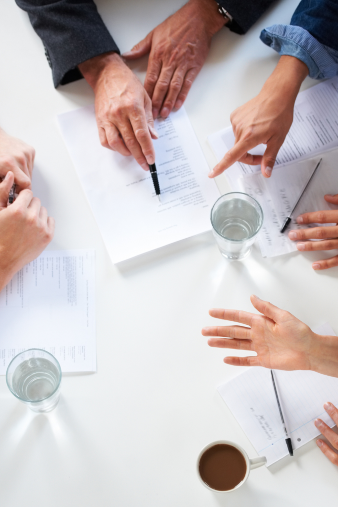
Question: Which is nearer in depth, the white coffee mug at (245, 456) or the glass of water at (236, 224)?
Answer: white coffee mug

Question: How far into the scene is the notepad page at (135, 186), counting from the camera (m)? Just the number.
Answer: 1.013

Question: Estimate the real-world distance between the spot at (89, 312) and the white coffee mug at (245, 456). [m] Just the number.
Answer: 0.342

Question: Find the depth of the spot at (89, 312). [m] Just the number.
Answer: 0.954

